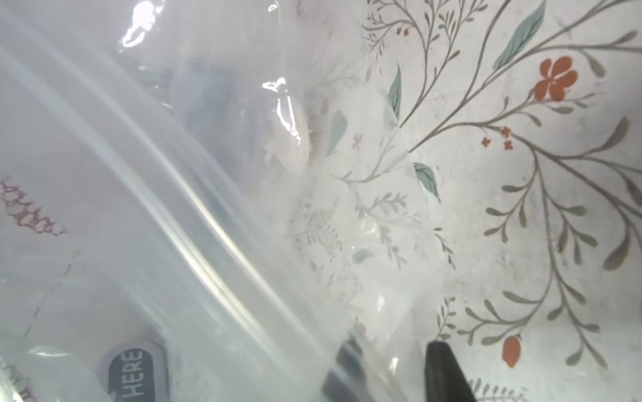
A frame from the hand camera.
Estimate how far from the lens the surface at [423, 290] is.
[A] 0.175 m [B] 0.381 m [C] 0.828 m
[A] 0.175 m
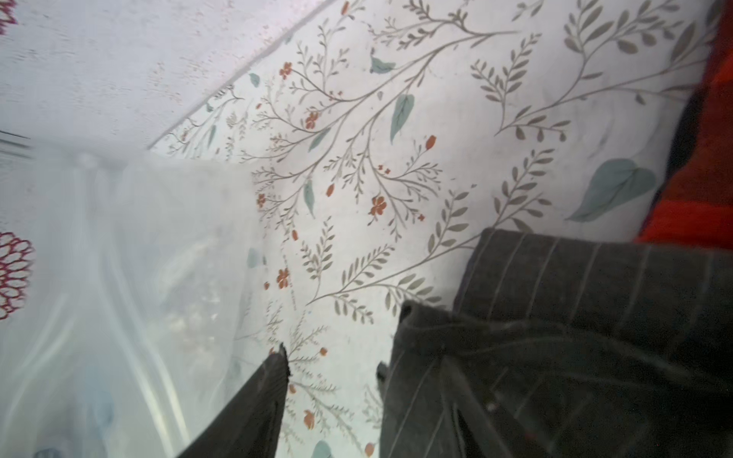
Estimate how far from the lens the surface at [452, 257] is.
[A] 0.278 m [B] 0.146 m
[B] 0.146 m
